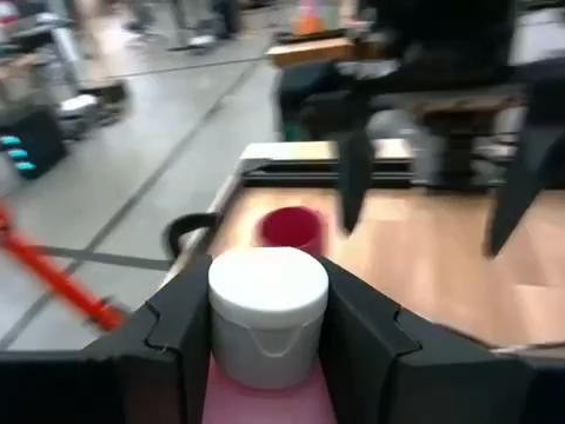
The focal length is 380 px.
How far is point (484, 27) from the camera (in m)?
0.18
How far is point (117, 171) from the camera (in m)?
3.01
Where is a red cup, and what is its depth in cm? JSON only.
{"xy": [291, 227], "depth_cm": 45.2}
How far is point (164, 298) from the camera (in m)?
0.08
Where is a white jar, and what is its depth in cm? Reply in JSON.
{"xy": [267, 280], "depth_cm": 8.2}
